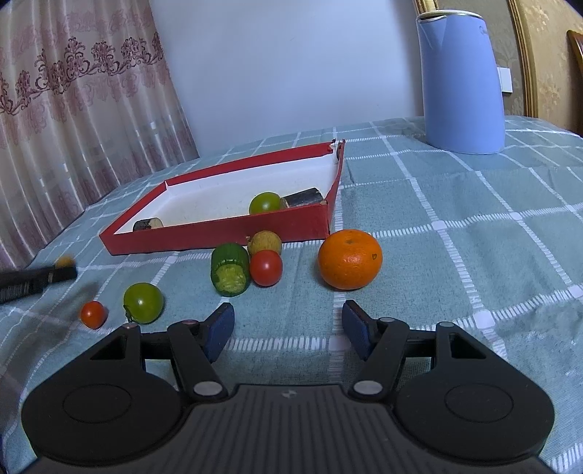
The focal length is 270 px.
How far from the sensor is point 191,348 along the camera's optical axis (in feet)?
0.243

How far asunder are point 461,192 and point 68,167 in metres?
1.232

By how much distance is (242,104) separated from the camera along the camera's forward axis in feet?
3.682

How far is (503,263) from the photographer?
152mm

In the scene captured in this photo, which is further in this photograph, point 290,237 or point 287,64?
point 287,64

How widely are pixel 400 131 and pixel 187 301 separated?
48.4cm

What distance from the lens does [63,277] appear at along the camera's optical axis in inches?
6.35

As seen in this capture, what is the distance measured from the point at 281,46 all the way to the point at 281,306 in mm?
1103

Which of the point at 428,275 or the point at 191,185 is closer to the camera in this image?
the point at 428,275

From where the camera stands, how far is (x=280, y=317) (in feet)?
0.573

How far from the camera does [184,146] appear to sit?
135.5 cm

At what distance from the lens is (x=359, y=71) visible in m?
0.859

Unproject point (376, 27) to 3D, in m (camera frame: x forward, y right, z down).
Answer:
(0.725, 0.321, -0.780)

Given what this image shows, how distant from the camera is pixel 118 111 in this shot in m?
0.964

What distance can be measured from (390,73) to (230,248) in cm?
97.4

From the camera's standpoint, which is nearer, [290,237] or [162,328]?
[162,328]

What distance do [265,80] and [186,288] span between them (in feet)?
3.533

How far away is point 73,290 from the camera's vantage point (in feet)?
0.904

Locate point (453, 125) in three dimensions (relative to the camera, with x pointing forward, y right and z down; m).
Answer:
(0.321, 0.244, -0.172)

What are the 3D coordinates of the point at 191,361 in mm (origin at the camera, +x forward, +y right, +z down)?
(67, -27, 33)

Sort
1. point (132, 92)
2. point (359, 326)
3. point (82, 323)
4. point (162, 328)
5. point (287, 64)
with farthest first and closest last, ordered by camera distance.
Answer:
point (132, 92)
point (287, 64)
point (82, 323)
point (162, 328)
point (359, 326)

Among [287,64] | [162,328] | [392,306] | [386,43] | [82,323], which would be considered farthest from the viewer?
[287,64]

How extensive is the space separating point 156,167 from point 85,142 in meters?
0.421
